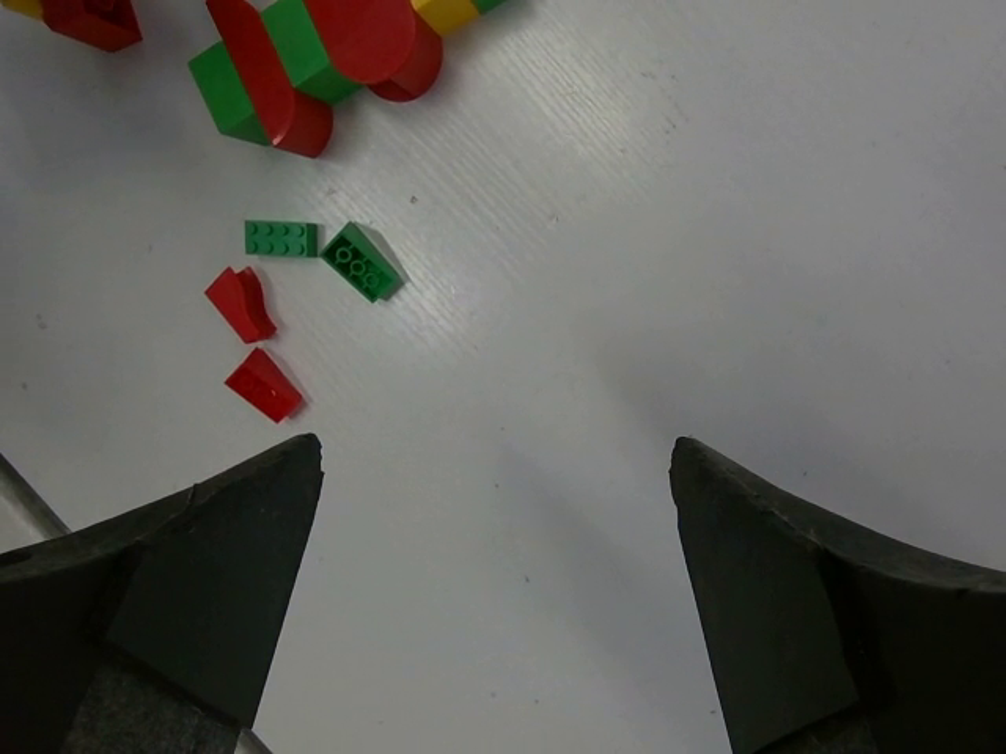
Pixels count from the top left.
What's the green brick at <354, 258>'s width? Measure in cm. -> 1.9 centimetres
I need the length of the green brick at <354, 258>. Measure in cm. -> 3.4 centimetres
How far would I have to move to get from the green lego at <268, 239> to the red lego at <236, 294> in a straight line? Measure in cm. -> 2.9 centimetres
Could you tell me the width of the red lego at <236, 294>? Measure in cm. -> 2.0 centimetres
Looking at this photo, what's the depth of the green lego at <268, 239>? Measure in cm. -> 28.2 centimetres
Estimate the camera's range to the red lego at <236, 294>. Measure in cm. -> 28.4 centimetres
Along its longest axis, how long is the red lego at <236, 294>? Measure in cm. -> 3.5 centimetres
